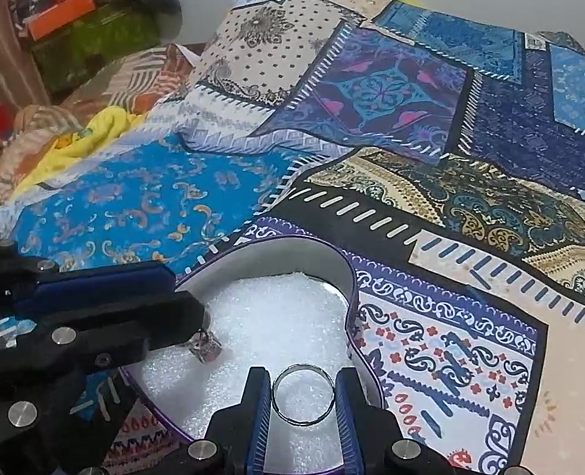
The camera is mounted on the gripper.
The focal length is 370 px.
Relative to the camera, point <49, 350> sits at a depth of 7.4 centimeters.
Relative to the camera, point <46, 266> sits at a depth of 10.6 centimeters.
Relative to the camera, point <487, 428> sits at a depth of 12.6 centimeters.
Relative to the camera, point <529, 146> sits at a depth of 36.6 centimeters.
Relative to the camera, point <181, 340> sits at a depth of 11.4 centimeters.
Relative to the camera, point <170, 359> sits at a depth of 12.6 centimeters.
